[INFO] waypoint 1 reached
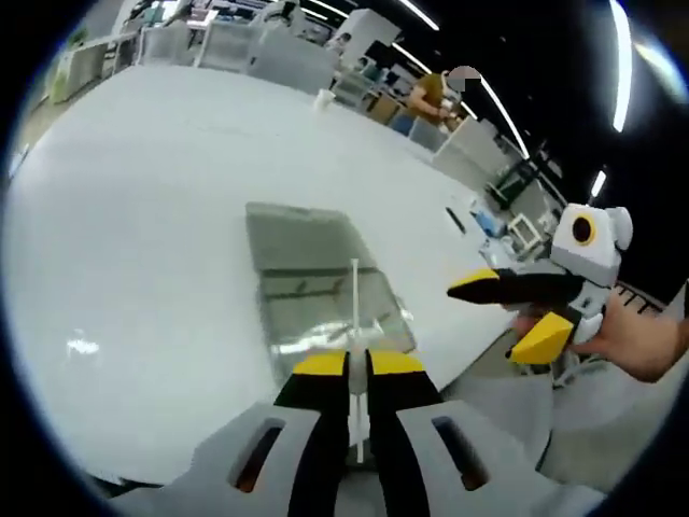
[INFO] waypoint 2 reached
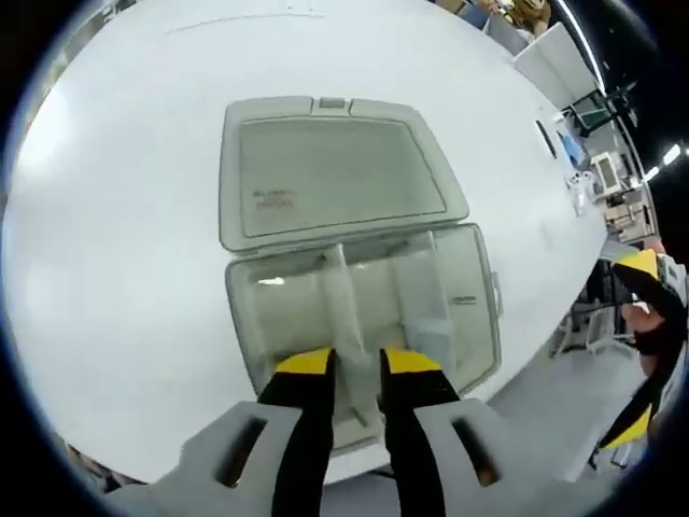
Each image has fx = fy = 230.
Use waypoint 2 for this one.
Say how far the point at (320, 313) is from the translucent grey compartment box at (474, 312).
It comes to 11.6 centimeters.
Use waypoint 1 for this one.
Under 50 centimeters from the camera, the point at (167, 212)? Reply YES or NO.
YES
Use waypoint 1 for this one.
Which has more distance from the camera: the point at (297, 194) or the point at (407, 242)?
I'd go with the point at (407, 242).
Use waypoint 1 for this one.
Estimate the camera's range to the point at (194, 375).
It's about 14.8 centimeters away.
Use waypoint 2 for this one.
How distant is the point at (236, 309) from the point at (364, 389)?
I get 10.9 centimeters.
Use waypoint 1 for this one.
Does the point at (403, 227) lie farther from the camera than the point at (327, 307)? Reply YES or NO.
YES
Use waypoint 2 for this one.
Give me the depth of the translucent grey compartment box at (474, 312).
Roughly 15.5 centimeters.
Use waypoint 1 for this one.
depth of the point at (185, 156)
Somewhere near 28.7 centimeters.
